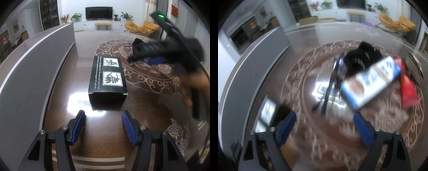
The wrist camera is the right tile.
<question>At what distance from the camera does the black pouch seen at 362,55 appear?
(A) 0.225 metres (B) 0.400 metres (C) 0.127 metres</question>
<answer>C</answer>
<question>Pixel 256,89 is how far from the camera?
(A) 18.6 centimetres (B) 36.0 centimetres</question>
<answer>A</answer>
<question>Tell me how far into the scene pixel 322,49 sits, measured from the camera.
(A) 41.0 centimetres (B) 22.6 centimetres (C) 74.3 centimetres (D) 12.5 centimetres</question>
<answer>B</answer>
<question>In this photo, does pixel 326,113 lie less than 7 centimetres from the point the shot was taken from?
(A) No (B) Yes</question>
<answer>A</answer>
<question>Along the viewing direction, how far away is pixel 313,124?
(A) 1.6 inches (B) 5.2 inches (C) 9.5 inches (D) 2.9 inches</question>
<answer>B</answer>
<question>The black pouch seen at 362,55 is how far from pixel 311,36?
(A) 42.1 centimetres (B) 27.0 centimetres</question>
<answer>B</answer>
